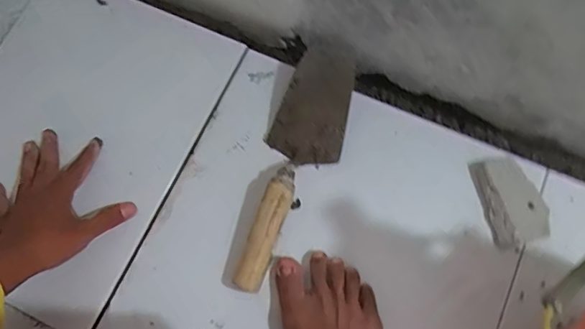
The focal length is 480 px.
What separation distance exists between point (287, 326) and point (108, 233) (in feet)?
0.739

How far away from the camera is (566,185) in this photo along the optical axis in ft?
1.888

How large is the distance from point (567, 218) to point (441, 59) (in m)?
0.230

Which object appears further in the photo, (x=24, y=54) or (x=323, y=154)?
(x=24, y=54)

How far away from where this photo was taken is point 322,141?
1.888 ft

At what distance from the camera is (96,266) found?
1.730 ft

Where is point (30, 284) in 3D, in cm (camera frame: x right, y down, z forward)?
(-25.9, 11.9, 47.9)

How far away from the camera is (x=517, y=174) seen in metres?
0.556

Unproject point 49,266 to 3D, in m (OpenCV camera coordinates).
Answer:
(-0.250, 0.105, 0.498)

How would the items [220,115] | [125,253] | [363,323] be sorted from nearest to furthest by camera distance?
[363,323]
[125,253]
[220,115]

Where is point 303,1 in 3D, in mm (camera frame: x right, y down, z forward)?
(13, -187, 555)

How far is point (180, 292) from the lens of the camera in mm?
571

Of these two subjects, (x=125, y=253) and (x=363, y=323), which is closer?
(x=363, y=323)

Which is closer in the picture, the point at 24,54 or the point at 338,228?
the point at 338,228

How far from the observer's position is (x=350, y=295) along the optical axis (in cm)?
50.9

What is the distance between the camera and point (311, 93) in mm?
575

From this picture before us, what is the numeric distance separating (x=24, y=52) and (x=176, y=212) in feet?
1.030

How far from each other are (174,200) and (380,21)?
1.024 ft

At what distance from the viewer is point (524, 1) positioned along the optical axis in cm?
41.4

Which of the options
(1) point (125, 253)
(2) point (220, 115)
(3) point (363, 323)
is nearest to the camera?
(3) point (363, 323)

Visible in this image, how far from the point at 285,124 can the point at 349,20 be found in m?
0.142

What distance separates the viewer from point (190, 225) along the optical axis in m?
0.576

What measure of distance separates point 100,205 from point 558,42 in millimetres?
501
